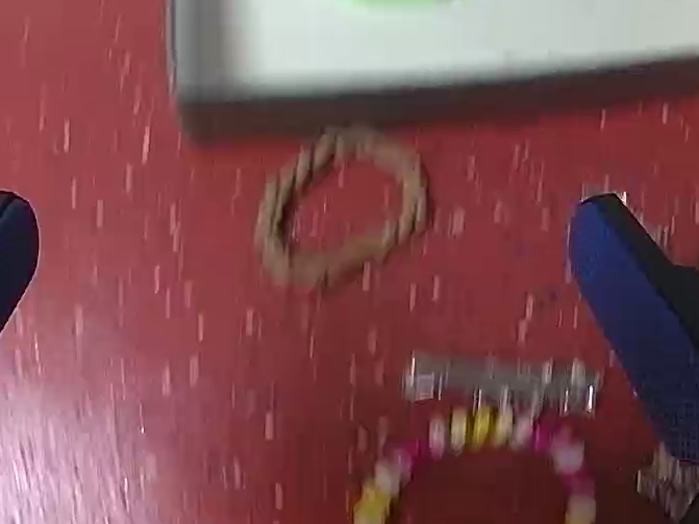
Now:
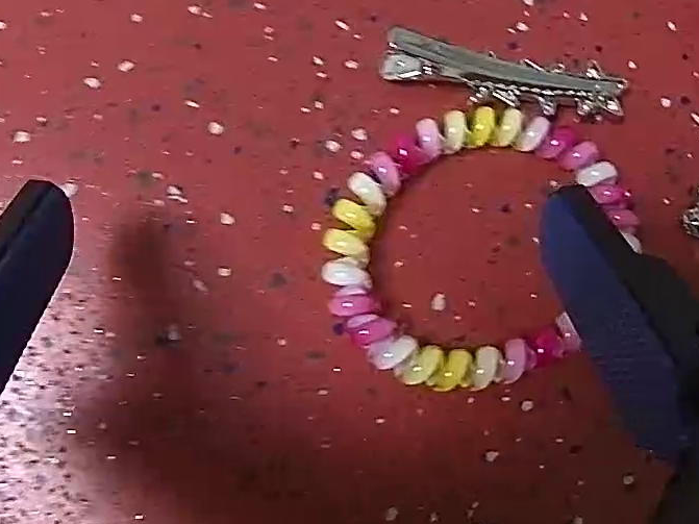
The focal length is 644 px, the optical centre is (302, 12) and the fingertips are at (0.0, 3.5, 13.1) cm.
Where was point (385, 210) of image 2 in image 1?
[398, 497]
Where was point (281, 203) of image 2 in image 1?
[319, 490]
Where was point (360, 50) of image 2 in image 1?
[386, 364]
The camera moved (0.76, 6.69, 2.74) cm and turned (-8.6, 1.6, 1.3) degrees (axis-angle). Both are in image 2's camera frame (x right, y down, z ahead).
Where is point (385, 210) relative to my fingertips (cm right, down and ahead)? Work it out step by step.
Same point in image 1: (398, 497)
Lens distortion: too large to triangulate
Estimated depth ≈ 13.2 cm
Right of the camera ≈ 1.8 cm
Down from the camera ≈ 4.2 cm
Offset = (right, down, depth) - fingertips = (1.8, 4.2, 13.2) - (0.0, 3.5, 13.1) = (1.8, 0.7, 0.1) cm
Between the fingers? yes
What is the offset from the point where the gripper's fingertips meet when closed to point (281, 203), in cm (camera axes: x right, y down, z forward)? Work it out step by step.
Same point in image 1: (319, 490)
Lens distortion: too large to triangulate
Estimated depth ≈ 13.2 cm
Right of the camera = (x - centre x) * depth / focal length = (281 - 302) * 13.2 / 644 = -0.4 cm
Down from the camera = (y - centre y) * depth / focal length = (203 - 12) * 13.2 / 644 = 3.9 cm
Offset = (right, down, depth) - fingertips = (-0.4, 3.9, 13.2) - (0.0, 3.5, 13.1) = (-0.4, 0.4, 0.1) cm
Between the fingers? yes
